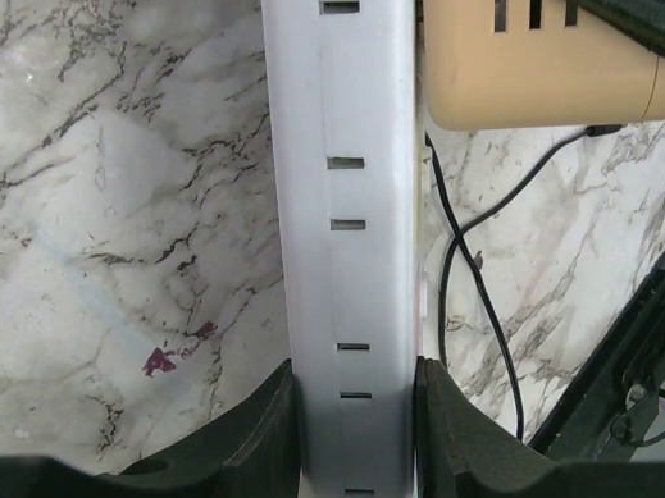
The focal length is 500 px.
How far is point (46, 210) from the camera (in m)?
0.128
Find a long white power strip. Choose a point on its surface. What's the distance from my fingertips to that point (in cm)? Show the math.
Where the fingertips would meet: pixel (363, 372), depth ≈ 14.9 cm
Long white power strip: pixel (340, 53), depth ≈ 10.1 cm
Ahead = object depth - fingertip depth = 10.1 - 14.9 = -4.8 cm
Right of the fingertips ≈ -0.3 cm
Down from the fingertips ≈ -7.1 cm
Straight-line distance = sqrt(ahead^2 + right^2 + down^2) = sqrt((-4.8)^2 + (-0.3)^2 + (-7.1)^2) = 8.6 cm
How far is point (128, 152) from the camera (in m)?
0.137
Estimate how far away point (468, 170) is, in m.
0.228
